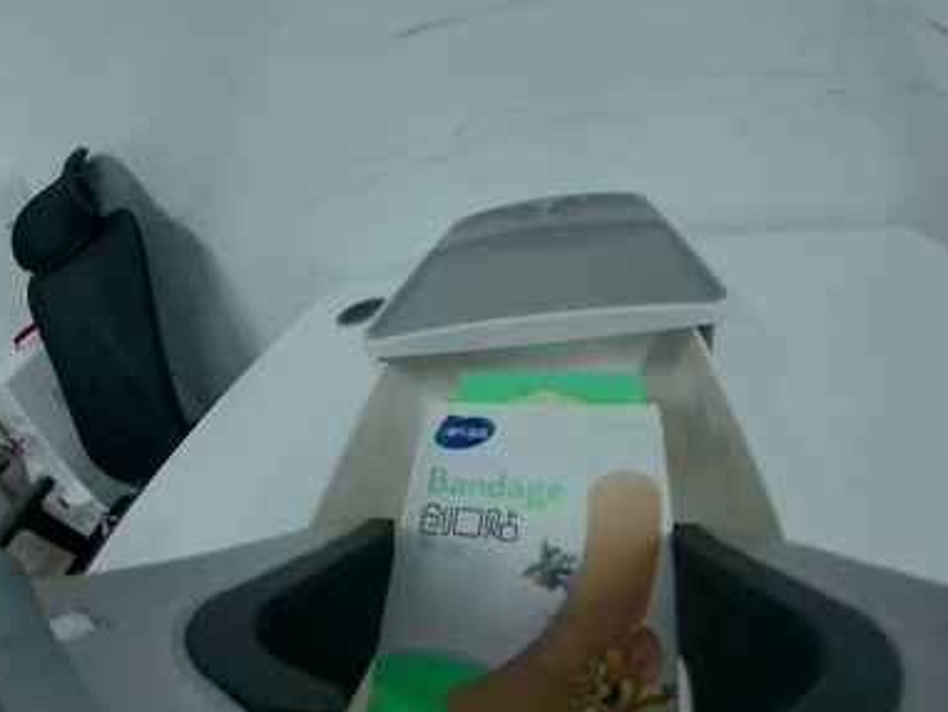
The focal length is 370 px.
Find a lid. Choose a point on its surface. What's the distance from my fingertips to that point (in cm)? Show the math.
Where the fingertips would meet: pixel (507, 510), depth ≈ 10.7 cm
Lid: pixel (573, 267), depth ≈ 23.0 cm
Ahead = object depth - fingertip depth = 23.0 - 10.7 = 12.3 cm
Right of the fingertips ≈ 3.3 cm
Down from the fingertips ≈ -9.4 cm
Distance = sqrt(ahead^2 + right^2 + down^2) = sqrt(12.3^2 + 3.3^2 + (-9.4)^2) = 15.8 cm
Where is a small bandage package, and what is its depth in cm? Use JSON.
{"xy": [523, 670], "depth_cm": 8.0}
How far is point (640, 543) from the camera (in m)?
0.094
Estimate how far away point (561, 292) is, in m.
0.203
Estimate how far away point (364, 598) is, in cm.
8.2
